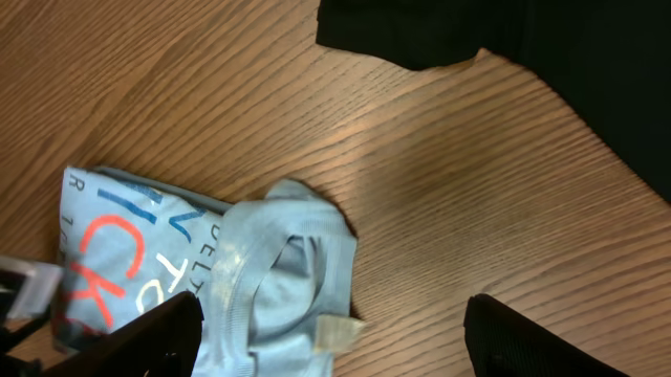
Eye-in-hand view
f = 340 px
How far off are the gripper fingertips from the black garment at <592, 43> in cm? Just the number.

24.0

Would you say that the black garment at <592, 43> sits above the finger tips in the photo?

yes

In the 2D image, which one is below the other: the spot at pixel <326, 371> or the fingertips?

the spot at pixel <326, 371>

